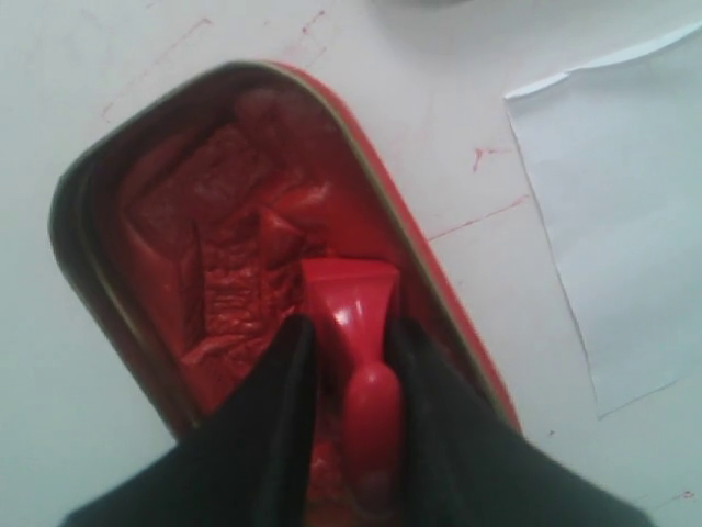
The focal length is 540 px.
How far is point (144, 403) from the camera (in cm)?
17.5
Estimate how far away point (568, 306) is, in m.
0.187
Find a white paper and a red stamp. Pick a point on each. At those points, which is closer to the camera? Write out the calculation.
White paper: pixel (614, 210), depth ≈ 18.3 cm
Red stamp: pixel (346, 290), depth ≈ 11.2 cm
Depths: 11.2 < 18.3
Closer: red stamp
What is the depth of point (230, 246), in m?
0.148
